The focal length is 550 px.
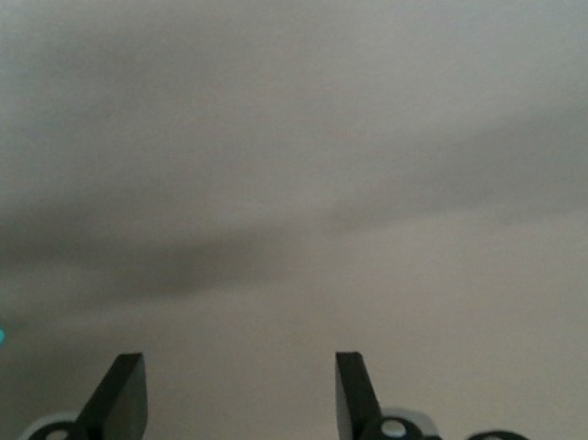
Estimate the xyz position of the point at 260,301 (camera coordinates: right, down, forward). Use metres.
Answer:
(-0.017, 0.040, 0.276)

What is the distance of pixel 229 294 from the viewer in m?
0.273

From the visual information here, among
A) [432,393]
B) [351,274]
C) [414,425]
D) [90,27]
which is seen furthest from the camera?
[432,393]

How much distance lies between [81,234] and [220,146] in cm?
8.0

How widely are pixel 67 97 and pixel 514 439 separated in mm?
206

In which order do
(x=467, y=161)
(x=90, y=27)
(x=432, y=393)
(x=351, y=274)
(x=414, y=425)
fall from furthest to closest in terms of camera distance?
(x=432, y=393), (x=351, y=274), (x=467, y=161), (x=90, y=27), (x=414, y=425)

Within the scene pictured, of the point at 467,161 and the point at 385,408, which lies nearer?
the point at 467,161

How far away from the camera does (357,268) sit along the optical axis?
26.9 centimetres

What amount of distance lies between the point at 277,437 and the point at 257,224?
133mm

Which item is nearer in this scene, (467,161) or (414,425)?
(414,425)

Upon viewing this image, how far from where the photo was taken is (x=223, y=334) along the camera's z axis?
0.284m

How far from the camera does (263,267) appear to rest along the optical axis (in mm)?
267

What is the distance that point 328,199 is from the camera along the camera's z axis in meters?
0.252

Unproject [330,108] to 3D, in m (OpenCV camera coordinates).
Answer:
(0.015, -0.048, 0.233)

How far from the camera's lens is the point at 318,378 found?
0.298 m

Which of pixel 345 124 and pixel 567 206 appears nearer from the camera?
pixel 345 124

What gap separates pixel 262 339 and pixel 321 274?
0.159 feet

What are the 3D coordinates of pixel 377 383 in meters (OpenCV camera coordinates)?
(0.044, 0.086, 0.300)

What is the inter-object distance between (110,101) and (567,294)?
0.774 feet

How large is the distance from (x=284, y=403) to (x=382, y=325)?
0.071m

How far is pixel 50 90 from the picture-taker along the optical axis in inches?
8.92

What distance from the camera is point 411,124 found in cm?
23.7

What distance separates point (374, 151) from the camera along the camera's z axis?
0.796 ft
